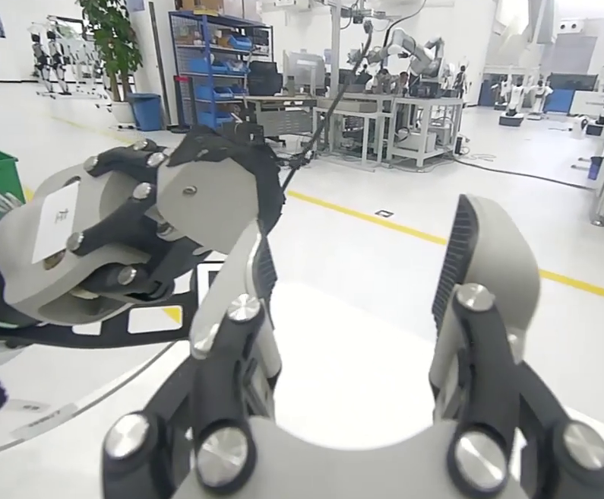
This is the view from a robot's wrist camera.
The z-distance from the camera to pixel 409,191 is 3.03m.
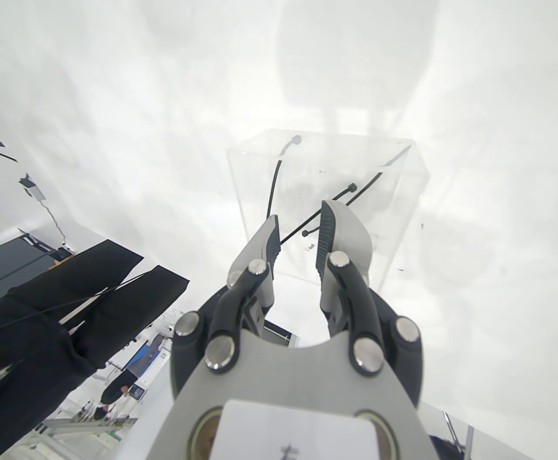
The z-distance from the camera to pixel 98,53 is 0.14m.
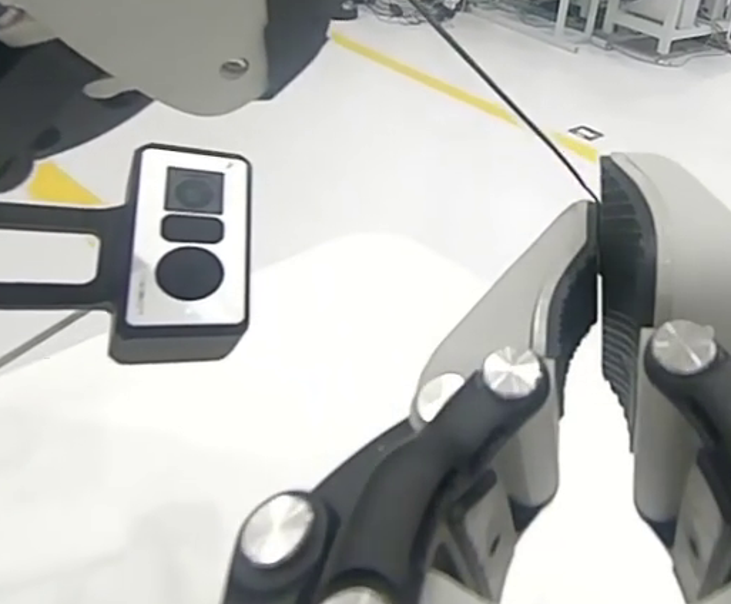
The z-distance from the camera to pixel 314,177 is 2.04m.
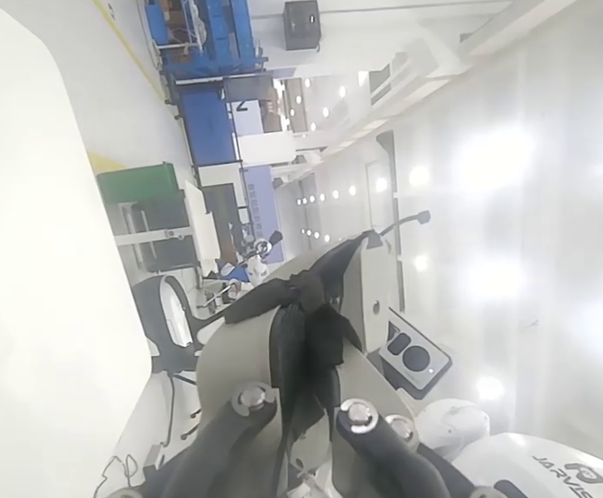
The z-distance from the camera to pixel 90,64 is 3.15m.
